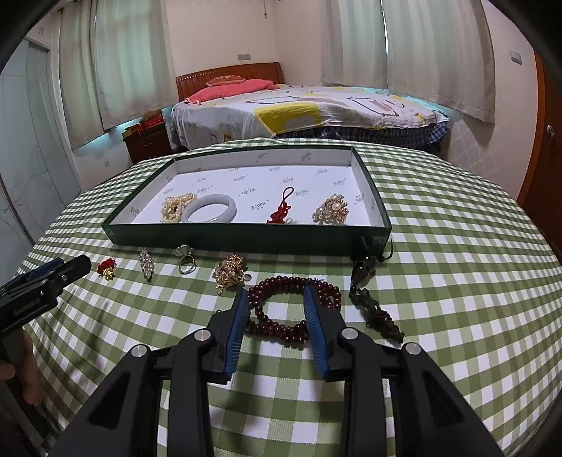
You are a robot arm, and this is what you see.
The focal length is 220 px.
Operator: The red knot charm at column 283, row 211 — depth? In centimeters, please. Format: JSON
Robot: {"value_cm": 21.6}
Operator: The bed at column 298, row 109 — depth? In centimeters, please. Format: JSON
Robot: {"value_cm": 55.3}
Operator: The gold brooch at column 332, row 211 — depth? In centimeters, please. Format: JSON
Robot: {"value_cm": 21.0}
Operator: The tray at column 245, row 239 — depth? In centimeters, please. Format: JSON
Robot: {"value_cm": 18.9}
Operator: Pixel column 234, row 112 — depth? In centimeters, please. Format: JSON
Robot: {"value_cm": 60.3}
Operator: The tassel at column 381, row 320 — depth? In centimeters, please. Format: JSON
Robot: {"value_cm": 12.7}
